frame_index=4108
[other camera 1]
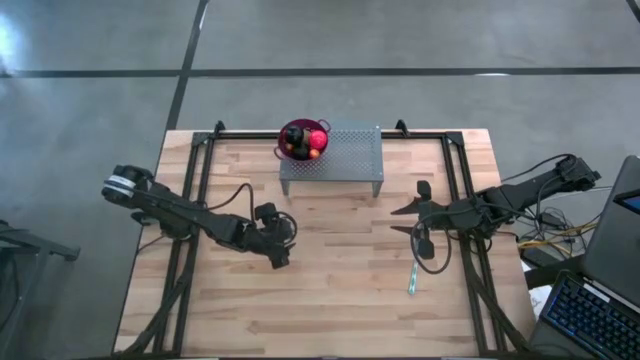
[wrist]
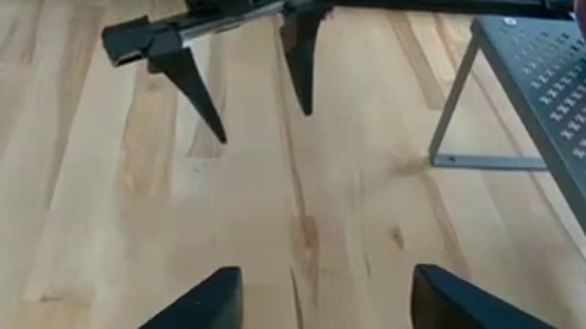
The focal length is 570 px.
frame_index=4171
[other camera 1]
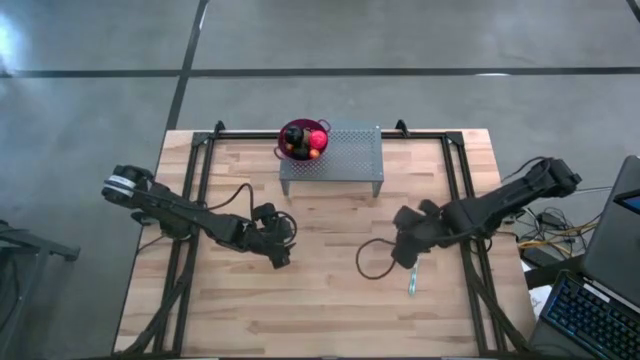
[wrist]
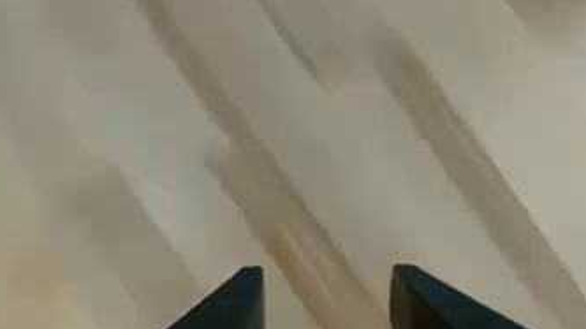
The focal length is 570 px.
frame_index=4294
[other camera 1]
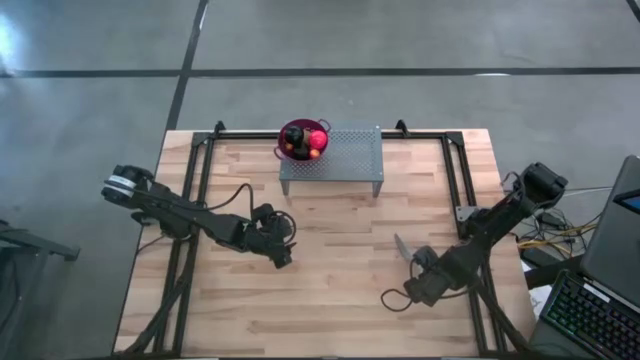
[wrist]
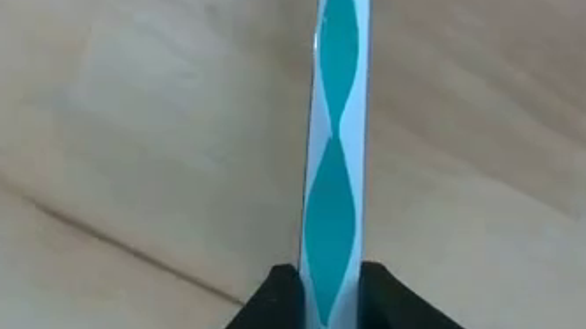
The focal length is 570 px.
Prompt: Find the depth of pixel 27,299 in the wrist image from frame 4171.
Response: Somewhere near 24.0 cm.

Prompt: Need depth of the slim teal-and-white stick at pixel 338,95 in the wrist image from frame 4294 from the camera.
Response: I'd estimate 9.2 cm.

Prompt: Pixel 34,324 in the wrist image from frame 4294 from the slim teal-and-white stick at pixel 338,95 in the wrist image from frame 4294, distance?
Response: Close to 9.5 cm.

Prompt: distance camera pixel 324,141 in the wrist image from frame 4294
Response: That's 9.3 cm.

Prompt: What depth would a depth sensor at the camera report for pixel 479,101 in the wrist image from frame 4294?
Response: Pixel 479,101 in the wrist image from frame 4294 sits about 11.4 cm away.

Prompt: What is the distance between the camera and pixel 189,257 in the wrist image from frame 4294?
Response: About 12.7 cm.

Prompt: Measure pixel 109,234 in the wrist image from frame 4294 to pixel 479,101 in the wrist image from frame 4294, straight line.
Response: Just about 8.3 cm.

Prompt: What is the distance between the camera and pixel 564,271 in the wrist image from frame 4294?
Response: Pixel 564,271 in the wrist image from frame 4294 sits about 12.6 cm away.

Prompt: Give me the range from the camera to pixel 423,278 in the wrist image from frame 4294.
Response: 12.8 cm, roughly.

